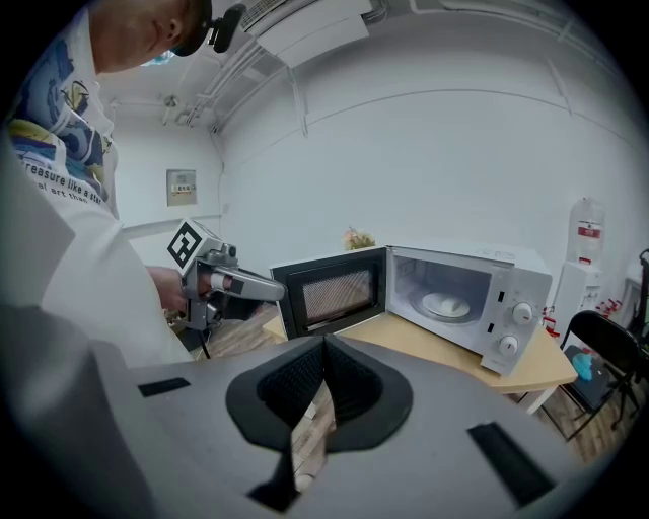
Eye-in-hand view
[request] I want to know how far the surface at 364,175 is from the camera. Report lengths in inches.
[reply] 43.4in, roughly.
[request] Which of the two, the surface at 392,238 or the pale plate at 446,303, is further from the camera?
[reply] The surface at 392,238 is farther.
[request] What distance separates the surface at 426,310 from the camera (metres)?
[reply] It's 0.408m away.
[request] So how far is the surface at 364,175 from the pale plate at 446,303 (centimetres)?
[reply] I get 106.4cm.
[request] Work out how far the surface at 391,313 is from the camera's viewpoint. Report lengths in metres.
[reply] About 0.509m from the camera.
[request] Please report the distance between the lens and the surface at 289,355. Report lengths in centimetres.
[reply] Depth: 7.7cm.
